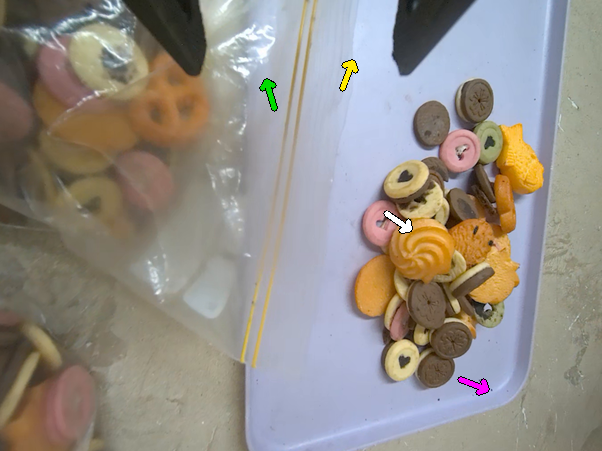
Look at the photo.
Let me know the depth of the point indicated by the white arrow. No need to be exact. 20 cm
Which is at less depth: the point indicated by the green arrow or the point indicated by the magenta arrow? the point indicated by the green arrow
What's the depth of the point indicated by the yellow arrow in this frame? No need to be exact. 20 cm
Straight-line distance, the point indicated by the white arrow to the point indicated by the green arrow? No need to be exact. 13 cm
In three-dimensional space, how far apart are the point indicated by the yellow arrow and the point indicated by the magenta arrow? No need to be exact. 29 cm
